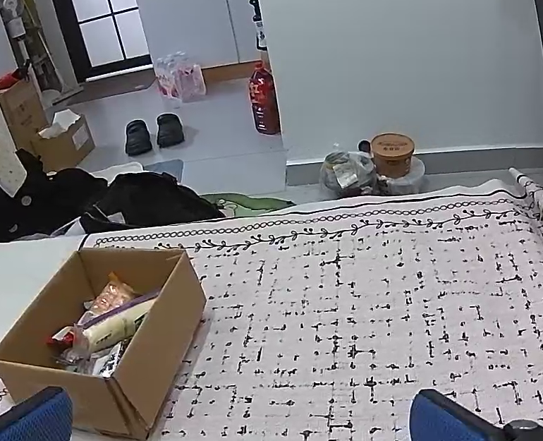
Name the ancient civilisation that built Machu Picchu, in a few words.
The Inca

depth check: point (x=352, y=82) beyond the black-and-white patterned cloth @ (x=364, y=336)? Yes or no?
yes

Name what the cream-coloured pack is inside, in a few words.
A cardboard box

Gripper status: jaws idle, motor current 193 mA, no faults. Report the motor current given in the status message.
193 mA

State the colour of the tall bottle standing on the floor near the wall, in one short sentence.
The bottle is red.

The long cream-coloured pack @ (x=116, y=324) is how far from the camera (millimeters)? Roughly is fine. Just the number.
529

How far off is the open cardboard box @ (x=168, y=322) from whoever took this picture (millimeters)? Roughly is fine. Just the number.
525

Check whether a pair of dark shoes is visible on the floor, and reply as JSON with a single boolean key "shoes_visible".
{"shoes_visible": true}

